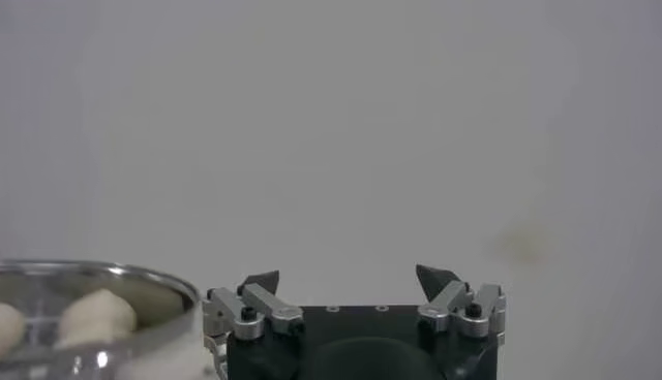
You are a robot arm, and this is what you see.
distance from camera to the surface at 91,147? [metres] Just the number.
0.745
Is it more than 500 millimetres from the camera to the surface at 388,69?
yes
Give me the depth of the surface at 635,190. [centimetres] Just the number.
51.4
